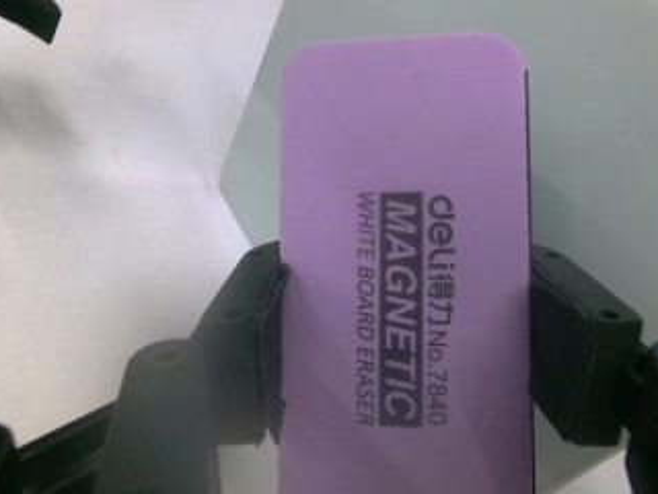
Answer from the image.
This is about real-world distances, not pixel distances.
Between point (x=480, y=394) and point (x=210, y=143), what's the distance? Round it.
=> 10 in.
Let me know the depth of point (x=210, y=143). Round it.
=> 12 in.
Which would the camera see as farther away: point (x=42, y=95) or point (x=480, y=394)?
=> Point (x=42, y=95).
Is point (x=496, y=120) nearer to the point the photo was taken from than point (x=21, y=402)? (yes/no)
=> Yes.
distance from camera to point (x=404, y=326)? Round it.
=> 3 in.
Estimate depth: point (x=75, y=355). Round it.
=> 8 in.
